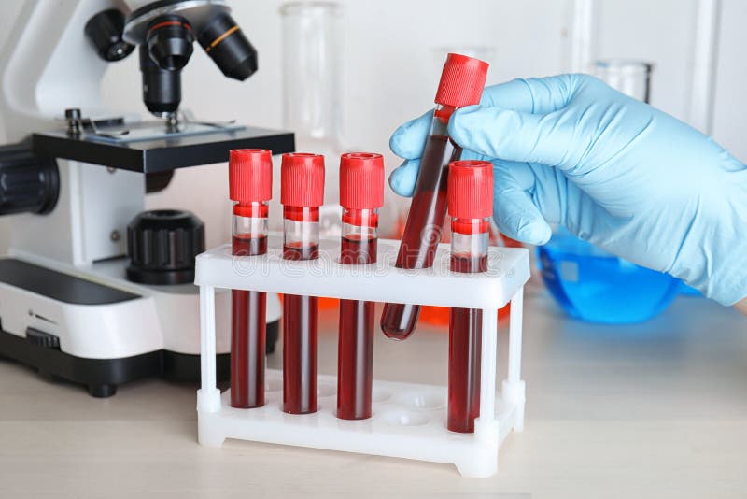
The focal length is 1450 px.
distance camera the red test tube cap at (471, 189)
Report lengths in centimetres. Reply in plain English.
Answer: The range from the camera to the red test tube cap at (471, 189) is 52.9 cm.
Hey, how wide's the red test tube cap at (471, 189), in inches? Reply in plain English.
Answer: For the red test tube cap at (471, 189), the width is 0.6 in.
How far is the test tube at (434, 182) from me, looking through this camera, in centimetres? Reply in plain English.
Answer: The distance between the lens and the test tube at (434, 182) is 54.8 cm.
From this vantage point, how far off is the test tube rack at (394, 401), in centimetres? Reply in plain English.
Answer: The depth of the test tube rack at (394, 401) is 58.3 cm.
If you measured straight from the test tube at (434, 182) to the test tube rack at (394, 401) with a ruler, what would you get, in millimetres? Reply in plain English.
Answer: A straight line from the test tube at (434, 182) to the test tube rack at (394, 401) would be 95 mm long.
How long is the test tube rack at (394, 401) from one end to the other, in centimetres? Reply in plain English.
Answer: Based on the photo, the length of the test tube rack at (394, 401) is estimated at 12.3 cm.
